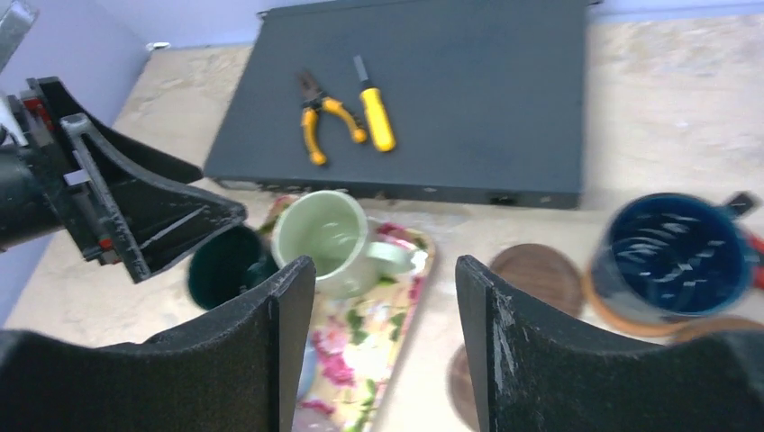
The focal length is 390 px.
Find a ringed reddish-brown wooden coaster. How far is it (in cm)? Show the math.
Position in the image: (532, 265)
Endpoints: (503, 252), (581, 292)
Size in pixels = sqrt((581 - 503)**2 + (292 - 252)**2) = 88 px
Physical size ~ 7.8 cm
Depth = focal length * physical size / size in pixels = 390 * 7.8 / 88 = 34.6 cm
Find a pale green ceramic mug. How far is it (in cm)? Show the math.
Position in the image: (322, 229)
Endpoints: (289, 206), (373, 287)
Size in pixels = sqrt((373 - 289)**2 + (287 - 206)**2) = 117 px
Physical size ~ 11.8 cm
Depth = focal length * physical size / size in pixels = 390 * 11.8 / 117 = 39.3 cm
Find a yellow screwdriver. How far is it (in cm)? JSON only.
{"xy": [377, 121], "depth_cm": 42.4}
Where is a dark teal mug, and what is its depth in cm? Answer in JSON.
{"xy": [231, 265], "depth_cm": 42.3}
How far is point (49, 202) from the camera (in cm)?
21.8
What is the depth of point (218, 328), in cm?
8.0
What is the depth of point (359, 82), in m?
0.474
